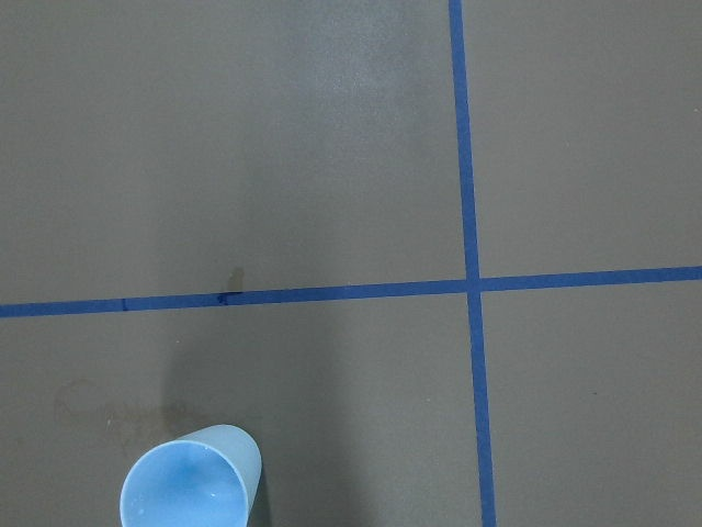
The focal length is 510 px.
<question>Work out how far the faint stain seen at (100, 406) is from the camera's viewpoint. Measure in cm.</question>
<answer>The camera is 38.1cm from the faint stain seen at (100, 406).</answer>
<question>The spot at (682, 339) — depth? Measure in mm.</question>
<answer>Approximately 366mm.</answer>
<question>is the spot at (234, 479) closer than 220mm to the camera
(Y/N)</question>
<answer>N</answer>
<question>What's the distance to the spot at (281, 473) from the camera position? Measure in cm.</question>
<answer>37.3cm.</answer>
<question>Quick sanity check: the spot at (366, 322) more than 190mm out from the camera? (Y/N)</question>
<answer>Y</answer>
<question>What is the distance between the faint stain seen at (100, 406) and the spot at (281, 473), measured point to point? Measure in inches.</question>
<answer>My estimate is 5.7in.</answer>
